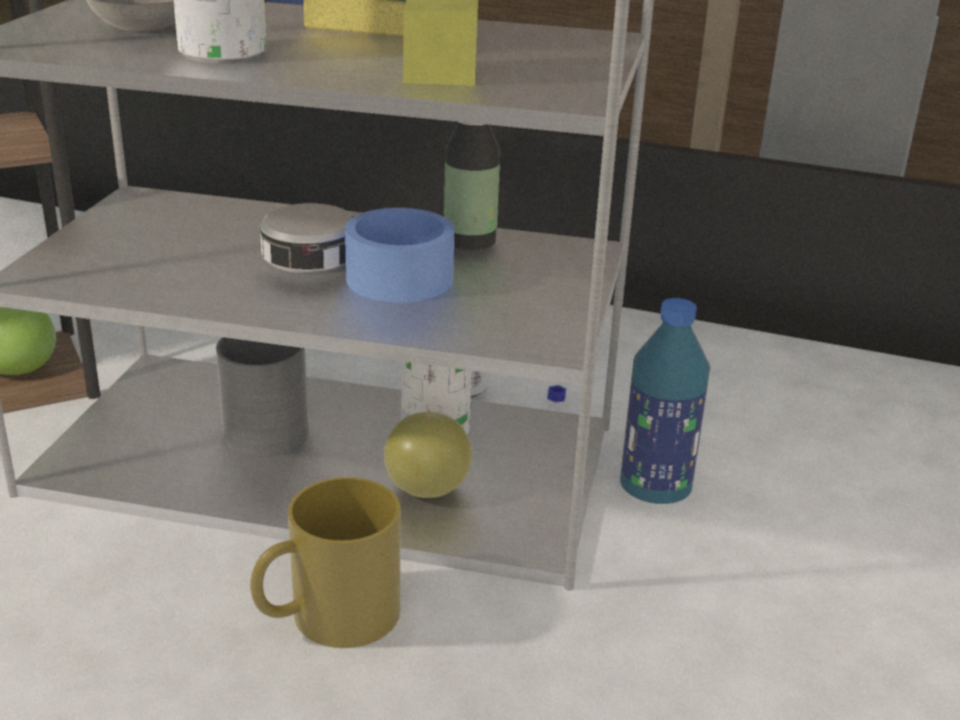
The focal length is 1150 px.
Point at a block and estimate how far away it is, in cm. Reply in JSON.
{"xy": [440, 41], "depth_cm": 81.4}
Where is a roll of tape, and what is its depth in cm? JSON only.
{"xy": [399, 263], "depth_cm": 94.0}
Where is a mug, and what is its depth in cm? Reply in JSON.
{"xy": [339, 573], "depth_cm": 85.6}
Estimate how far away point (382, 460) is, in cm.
109.9
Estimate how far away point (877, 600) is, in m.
0.963
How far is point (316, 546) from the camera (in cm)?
84.8
